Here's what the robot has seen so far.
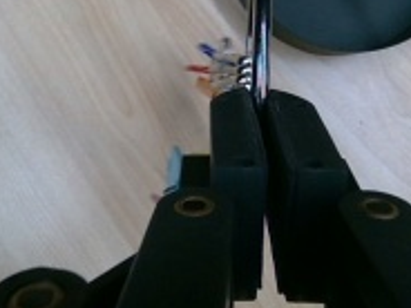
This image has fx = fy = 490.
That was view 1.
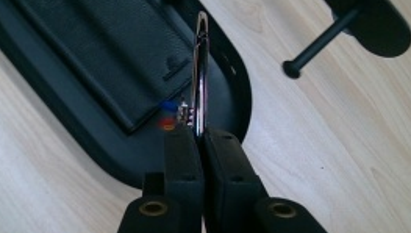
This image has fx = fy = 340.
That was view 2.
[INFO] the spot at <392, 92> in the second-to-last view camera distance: 318 mm
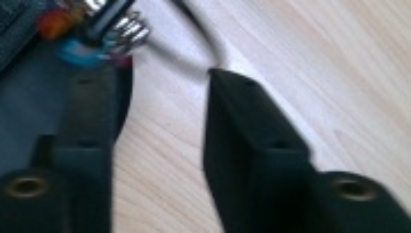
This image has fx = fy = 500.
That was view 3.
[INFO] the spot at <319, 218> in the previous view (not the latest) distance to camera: 336 mm
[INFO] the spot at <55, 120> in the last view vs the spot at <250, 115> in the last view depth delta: 193 mm
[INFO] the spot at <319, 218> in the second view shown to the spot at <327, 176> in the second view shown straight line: 42 mm
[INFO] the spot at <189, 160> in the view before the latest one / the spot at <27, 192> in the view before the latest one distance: 252 mm
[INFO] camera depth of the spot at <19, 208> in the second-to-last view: 278 mm
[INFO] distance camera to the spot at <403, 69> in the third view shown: 360 mm
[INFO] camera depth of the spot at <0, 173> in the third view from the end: 293 mm
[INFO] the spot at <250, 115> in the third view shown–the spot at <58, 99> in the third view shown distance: 215 mm
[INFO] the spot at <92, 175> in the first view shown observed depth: 300 mm
